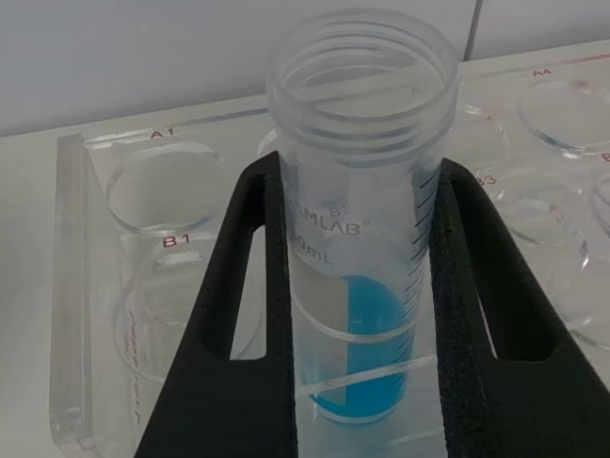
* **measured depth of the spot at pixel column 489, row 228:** 10.6 cm
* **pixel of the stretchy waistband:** not in the image
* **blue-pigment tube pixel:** column 360, row 234
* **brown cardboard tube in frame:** nope
